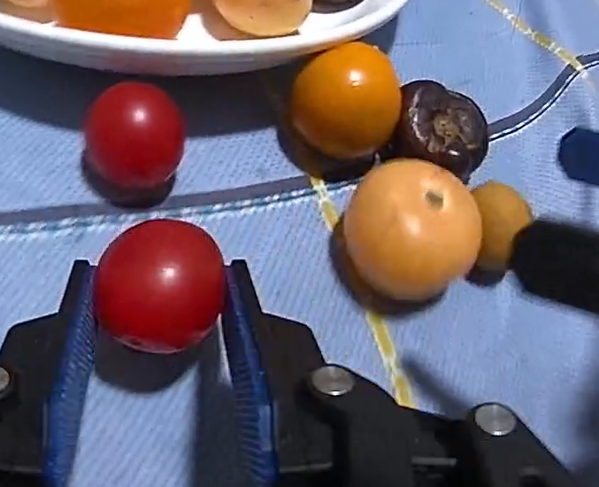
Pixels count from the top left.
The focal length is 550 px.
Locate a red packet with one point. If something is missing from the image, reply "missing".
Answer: missing
